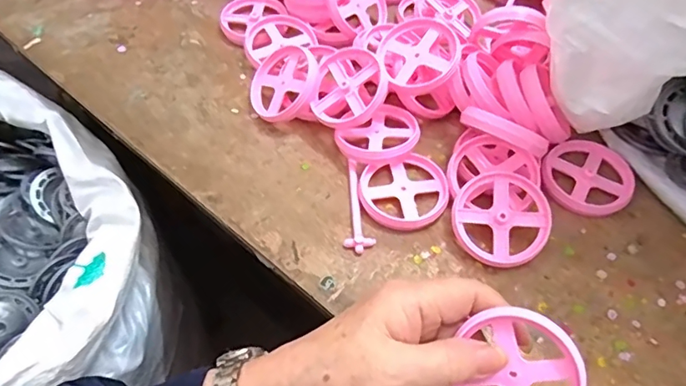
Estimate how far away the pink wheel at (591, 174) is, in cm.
37.5
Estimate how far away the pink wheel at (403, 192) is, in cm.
36.4
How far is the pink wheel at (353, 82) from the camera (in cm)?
38.6
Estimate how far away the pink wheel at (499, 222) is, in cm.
34.0
